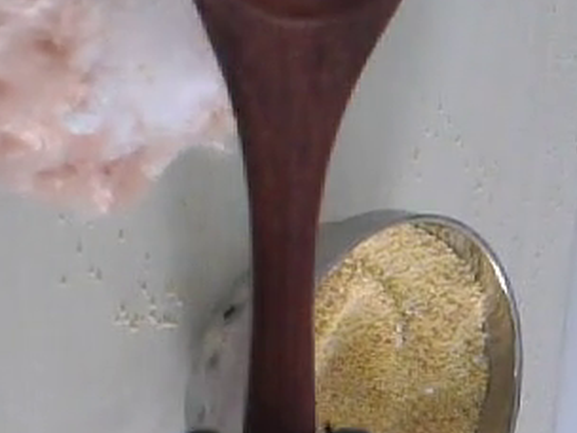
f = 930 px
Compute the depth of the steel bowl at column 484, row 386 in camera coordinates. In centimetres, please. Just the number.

35.7

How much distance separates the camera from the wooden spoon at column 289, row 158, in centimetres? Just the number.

11.0

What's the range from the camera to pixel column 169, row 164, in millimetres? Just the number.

310

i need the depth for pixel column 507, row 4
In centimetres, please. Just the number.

42.5

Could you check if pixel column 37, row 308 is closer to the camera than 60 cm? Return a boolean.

true

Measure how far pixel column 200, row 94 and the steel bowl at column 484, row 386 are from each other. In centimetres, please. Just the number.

22.4

